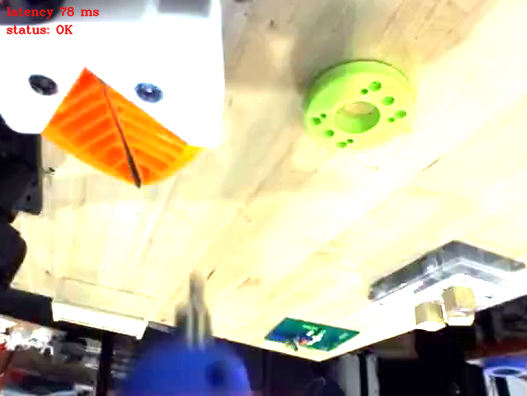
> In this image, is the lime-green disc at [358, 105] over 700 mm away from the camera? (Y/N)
N
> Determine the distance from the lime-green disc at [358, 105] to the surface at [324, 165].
The distance from the lime-green disc at [358, 105] to the surface at [324, 165] is 88 mm.
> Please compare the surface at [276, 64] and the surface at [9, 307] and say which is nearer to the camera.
Looking at the surface at [276, 64] and the surface at [9, 307], the camera sits closer to the surface at [276, 64].
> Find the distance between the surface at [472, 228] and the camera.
The surface at [472, 228] lies at roughly 495 mm from the camera.
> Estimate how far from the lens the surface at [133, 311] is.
The camera is separated from the surface at [133, 311] by 845 mm.
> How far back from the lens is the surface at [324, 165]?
The distance from the camera to the surface at [324, 165] comes out to 421 mm.
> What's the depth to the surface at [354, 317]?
The surface at [354, 317] is at a depth of 771 mm.
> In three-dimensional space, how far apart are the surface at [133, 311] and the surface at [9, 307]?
The surface at [133, 311] and the surface at [9, 307] are 1109 mm apart.
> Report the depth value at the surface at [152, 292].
The surface at [152, 292] has a depth from the camera of 760 mm.
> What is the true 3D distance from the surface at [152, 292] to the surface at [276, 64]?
The surface at [276, 64] lies at a distance from the surface at [152, 292] of about 568 mm.
